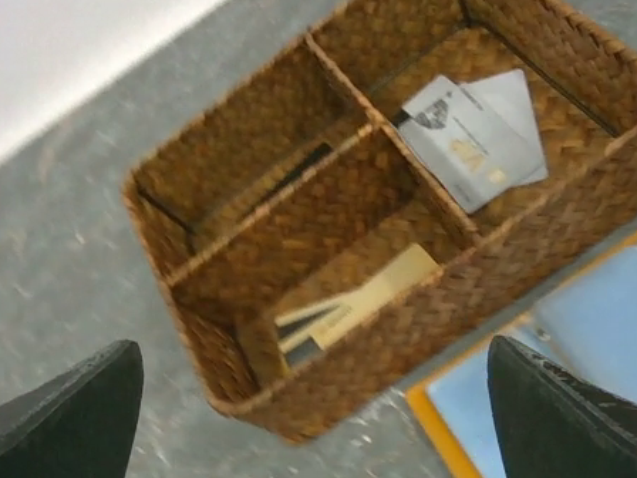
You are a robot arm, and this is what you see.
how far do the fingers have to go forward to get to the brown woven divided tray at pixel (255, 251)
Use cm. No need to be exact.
The brown woven divided tray at pixel (255, 251) is 15 centimetres ahead.
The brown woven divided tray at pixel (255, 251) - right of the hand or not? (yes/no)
No
